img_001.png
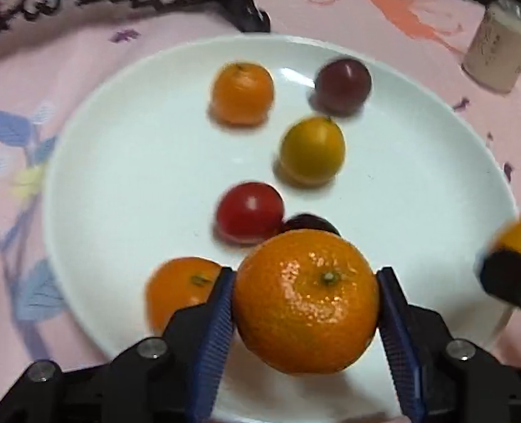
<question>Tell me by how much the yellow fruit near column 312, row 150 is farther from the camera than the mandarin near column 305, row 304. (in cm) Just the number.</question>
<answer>10.1</answer>
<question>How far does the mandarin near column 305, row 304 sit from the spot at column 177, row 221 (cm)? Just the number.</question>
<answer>11.6</answer>
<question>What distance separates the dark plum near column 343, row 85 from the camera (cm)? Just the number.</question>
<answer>24.3</answer>
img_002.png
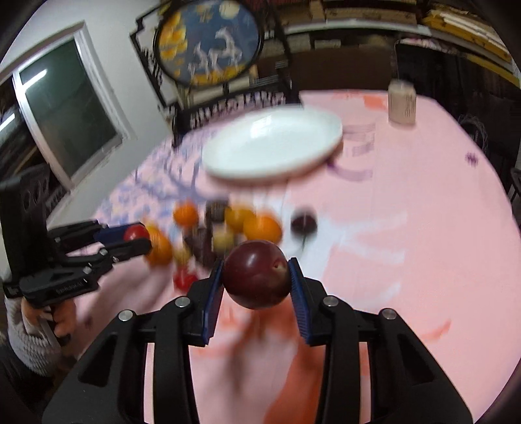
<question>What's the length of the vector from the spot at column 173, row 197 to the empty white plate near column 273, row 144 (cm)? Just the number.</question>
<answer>22.7</answer>
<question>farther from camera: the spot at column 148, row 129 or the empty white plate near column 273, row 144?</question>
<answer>spot at column 148, row 129</answer>
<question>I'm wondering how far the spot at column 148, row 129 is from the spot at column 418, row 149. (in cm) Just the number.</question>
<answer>153.8</answer>
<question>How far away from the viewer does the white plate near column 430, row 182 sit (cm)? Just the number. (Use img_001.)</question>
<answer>23.5</answer>
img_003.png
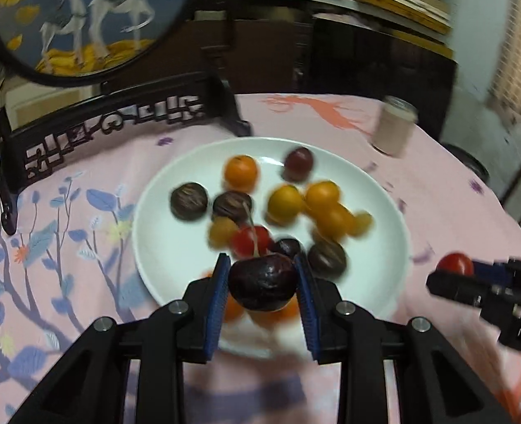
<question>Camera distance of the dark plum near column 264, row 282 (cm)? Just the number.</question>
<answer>10.4</answer>
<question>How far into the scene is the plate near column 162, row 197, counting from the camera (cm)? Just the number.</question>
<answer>23.9</answer>
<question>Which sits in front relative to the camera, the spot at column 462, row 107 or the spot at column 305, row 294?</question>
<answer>spot at column 305, row 294</answer>
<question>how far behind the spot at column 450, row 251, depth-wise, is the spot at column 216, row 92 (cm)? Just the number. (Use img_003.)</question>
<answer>12.1</answer>
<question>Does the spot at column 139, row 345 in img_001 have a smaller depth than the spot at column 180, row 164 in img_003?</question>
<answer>yes</answer>
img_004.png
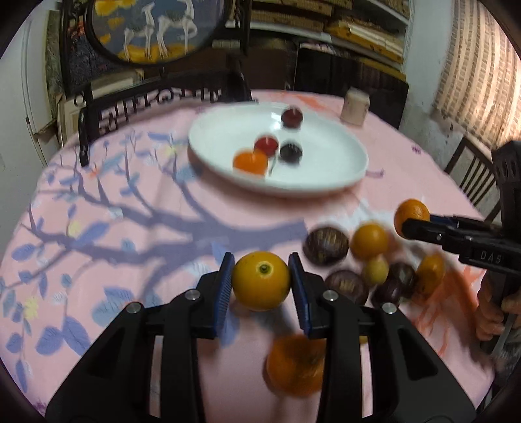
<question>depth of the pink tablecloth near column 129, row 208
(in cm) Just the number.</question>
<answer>18.8</answer>
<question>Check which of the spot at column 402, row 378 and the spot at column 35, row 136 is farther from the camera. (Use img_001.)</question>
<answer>spot at column 35, row 136</answer>
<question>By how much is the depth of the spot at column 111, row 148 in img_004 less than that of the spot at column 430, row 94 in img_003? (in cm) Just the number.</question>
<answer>82.3</answer>
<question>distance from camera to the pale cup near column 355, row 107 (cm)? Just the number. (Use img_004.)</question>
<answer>40.7</answer>
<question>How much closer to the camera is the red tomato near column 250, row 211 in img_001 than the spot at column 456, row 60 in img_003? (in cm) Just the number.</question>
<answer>81.4</answer>
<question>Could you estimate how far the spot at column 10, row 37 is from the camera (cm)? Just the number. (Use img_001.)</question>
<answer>28.7</answer>
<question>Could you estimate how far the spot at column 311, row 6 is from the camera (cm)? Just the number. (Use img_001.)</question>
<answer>39.2</answer>
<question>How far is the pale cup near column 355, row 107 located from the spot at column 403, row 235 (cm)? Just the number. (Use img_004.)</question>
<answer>38.1</answer>
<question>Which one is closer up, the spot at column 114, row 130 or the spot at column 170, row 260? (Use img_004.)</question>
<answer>spot at column 170, row 260</answer>
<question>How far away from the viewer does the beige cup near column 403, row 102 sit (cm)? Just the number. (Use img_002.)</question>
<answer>28.3</answer>
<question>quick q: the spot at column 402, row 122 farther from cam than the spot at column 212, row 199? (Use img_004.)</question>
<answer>yes</answer>
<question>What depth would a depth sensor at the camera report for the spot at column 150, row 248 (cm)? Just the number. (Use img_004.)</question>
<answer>15.7</answer>
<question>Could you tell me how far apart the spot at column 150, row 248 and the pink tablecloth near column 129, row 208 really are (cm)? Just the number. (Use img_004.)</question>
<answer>6.6</answer>
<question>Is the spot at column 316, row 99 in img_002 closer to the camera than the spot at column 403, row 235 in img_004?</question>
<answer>no</answer>
